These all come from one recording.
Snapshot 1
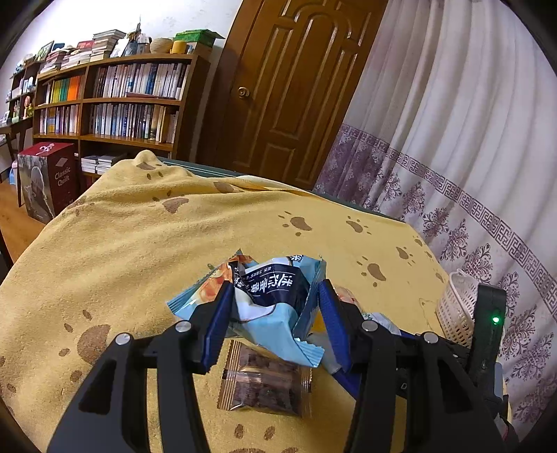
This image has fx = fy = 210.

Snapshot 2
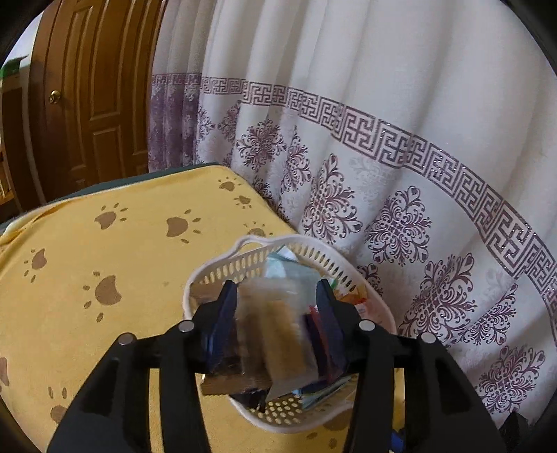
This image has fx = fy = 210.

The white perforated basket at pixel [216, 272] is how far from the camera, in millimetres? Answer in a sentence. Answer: Looking through the camera, the white perforated basket at pixel [216, 272] is about 188 mm away.
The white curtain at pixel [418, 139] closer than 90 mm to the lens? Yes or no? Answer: no
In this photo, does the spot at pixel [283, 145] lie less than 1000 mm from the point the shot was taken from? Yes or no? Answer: yes
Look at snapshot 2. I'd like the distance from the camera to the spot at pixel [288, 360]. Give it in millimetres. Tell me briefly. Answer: The spot at pixel [288, 360] sits 114 mm from the camera.
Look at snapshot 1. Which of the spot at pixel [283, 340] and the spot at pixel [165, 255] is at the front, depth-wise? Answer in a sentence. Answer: Between the spot at pixel [283, 340] and the spot at pixel [165, 255], the one closer to the camera is the spot at pixel [283, 340].
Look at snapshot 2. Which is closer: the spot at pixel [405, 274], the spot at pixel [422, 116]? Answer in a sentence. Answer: Of the spot at pixel [405, 274] and the spot at pixel [422, 116], the lower depth value goes to the spot at pixel [422, 116].
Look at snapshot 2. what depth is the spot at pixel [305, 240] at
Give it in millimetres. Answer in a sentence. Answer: The distance between the lens and the spot at pixel [305, 240] is 234 mm.
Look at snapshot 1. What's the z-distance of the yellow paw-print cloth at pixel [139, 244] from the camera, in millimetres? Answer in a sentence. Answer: The camera is separated from the yellow paw-print cloth at pixel [139, 244] by 219 mm.
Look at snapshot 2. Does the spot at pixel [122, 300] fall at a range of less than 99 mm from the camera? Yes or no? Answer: no
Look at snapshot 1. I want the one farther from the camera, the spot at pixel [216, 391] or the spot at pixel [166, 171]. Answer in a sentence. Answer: Comparing the spot at pixel [166, 171] and the spot at pixel [216, 391], the more distant object is the spot at pixel [166, 171].
